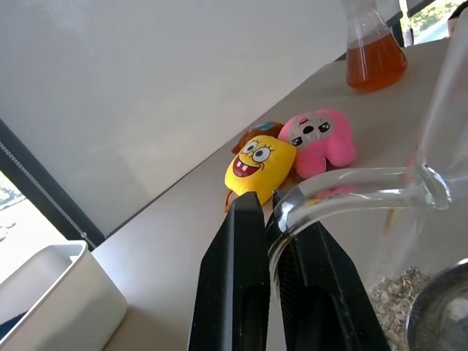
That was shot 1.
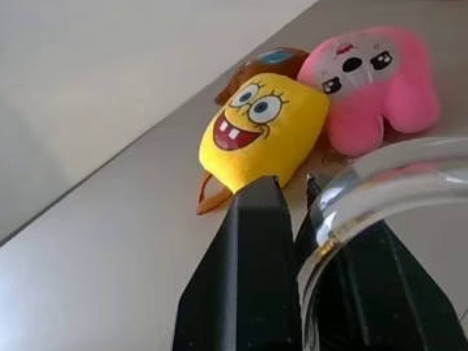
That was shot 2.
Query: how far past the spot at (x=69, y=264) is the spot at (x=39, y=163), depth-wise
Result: 0.222 meters
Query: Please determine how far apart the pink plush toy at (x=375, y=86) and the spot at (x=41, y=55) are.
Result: 0.436 meters
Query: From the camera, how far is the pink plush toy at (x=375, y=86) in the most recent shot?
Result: 0.332 meters
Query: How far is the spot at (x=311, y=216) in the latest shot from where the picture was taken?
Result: 0.077 meters
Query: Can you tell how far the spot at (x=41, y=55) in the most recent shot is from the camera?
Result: 0.613 meters
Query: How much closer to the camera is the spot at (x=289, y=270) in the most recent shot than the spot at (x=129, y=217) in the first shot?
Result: 0.562 meters
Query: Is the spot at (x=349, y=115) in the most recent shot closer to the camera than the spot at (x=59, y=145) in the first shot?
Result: yes
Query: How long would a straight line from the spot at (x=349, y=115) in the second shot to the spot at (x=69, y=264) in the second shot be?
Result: 0.238 meters
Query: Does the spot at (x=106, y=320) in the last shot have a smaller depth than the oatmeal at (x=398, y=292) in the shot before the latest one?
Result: no
